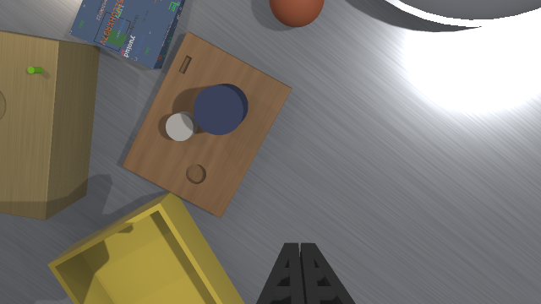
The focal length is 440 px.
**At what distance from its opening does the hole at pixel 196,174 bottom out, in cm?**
0.7 cm.

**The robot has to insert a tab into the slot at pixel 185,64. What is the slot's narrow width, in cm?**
0.5 cm.

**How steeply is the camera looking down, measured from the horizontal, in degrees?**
79°.

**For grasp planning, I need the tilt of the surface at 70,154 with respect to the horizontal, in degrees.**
90°.

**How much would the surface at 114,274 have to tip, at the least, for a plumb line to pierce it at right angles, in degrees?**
0°.

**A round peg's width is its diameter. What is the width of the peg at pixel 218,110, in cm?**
3.4 cm.

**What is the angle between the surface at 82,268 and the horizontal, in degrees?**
90°.

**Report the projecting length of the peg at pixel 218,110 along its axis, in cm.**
3.9 cm.

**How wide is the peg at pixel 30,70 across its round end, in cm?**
0.4 cm.

